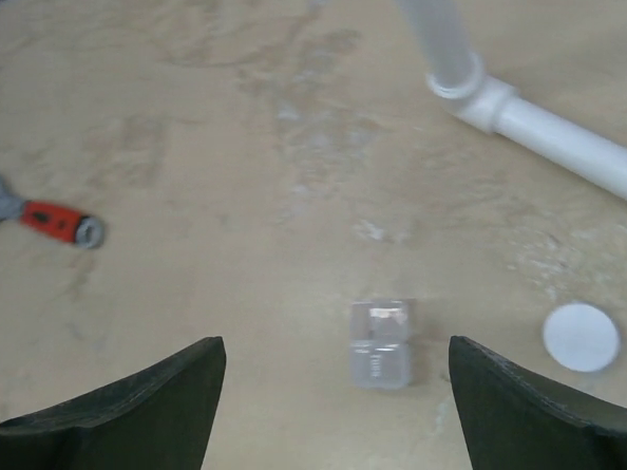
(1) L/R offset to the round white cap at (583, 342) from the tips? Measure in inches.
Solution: Right: 5.6 in.
